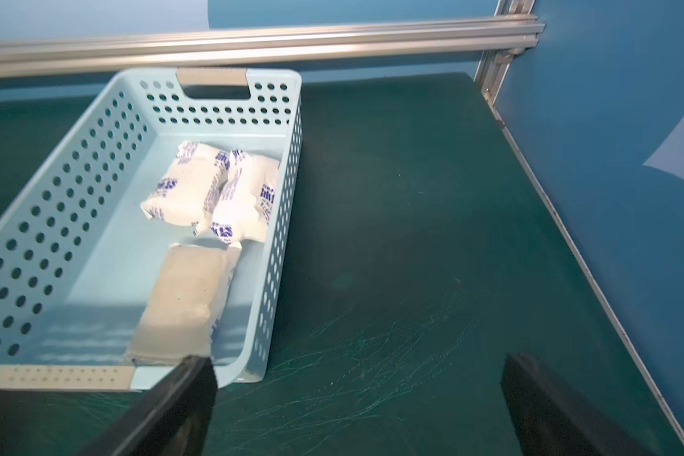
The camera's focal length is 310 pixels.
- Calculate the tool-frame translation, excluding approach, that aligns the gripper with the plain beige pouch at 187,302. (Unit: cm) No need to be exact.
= 13 left / 9 down
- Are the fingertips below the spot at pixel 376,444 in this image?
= No
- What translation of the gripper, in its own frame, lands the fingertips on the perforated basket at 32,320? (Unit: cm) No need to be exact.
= 27 left / 11 down / 13 forward
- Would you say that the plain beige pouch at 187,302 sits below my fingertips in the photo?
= No
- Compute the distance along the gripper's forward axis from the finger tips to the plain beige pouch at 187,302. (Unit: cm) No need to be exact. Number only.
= 13
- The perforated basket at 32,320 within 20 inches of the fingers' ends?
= Yes
